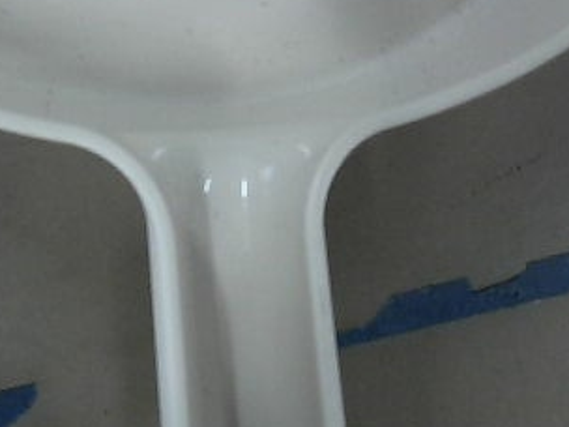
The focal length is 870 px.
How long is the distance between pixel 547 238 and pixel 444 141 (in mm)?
37

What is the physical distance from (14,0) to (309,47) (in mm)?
70

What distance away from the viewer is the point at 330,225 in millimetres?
215

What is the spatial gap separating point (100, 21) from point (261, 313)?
0.310 ft

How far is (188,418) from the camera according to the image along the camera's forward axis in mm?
134

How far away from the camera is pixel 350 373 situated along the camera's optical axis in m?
0.216

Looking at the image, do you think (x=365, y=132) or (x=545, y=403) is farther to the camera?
(x=545, y=403)

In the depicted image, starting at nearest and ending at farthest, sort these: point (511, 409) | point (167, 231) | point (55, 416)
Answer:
point (167, 231) < point (55, 416) < point (511, 409)

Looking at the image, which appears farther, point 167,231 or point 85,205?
point 85,205

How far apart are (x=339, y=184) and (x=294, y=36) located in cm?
3.7

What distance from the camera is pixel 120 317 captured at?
206 mm

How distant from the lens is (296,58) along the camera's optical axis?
212 mm

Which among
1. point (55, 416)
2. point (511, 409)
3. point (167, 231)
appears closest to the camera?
point (167, 231)

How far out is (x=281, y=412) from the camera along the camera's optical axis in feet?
0.458

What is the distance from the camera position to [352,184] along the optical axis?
216mm

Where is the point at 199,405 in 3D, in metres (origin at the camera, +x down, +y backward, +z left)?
(0.031, -0.136, 0.014)

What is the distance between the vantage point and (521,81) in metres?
0.224

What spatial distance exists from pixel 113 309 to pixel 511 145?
107mm

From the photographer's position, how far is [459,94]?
0.153 m

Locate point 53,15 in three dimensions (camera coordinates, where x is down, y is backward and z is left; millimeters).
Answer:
(-46, -200, 53)

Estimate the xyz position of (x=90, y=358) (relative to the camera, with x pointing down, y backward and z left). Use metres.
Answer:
(0.035, -0.205, 0.046)

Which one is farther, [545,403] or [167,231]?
[545,403]

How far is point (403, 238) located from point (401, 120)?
0.072m
